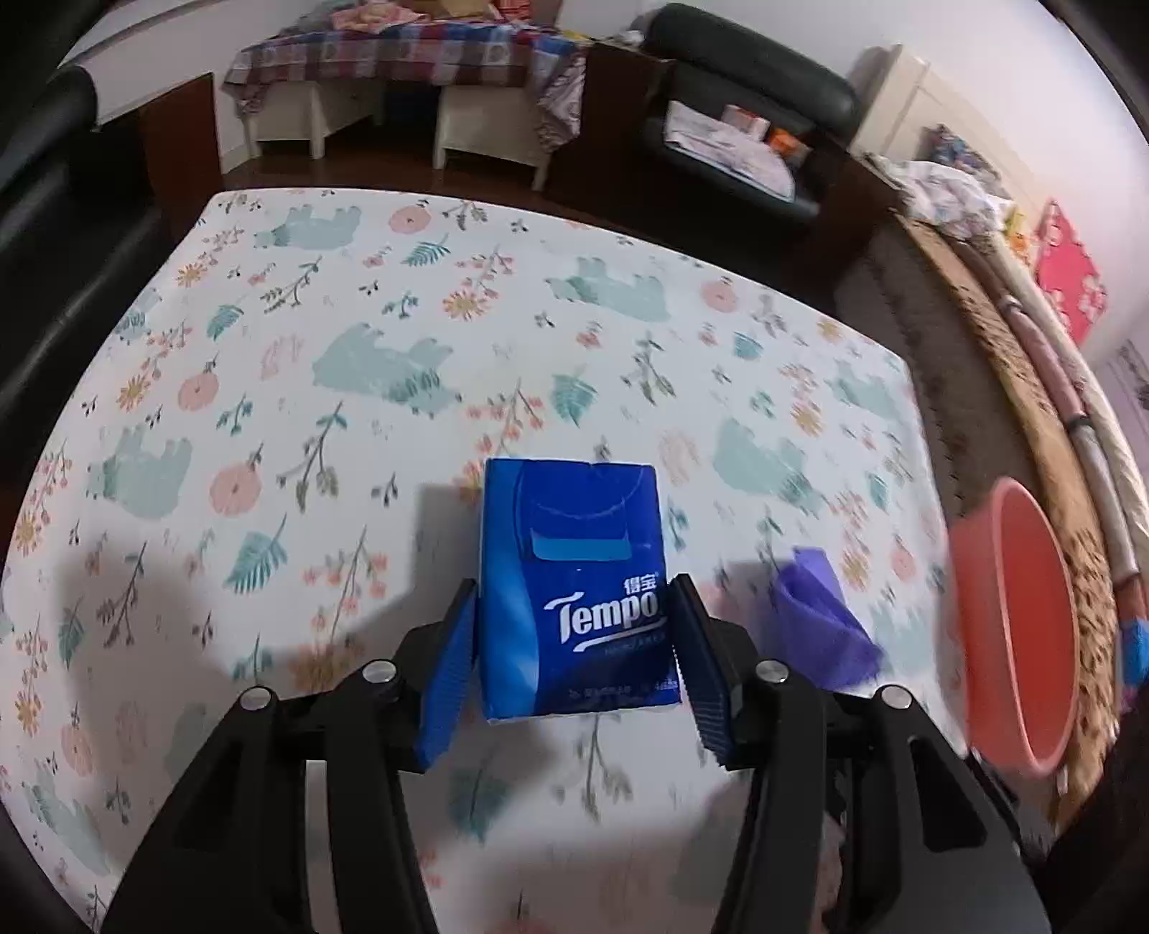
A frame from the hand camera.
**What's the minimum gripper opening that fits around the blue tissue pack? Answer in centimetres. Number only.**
5.0

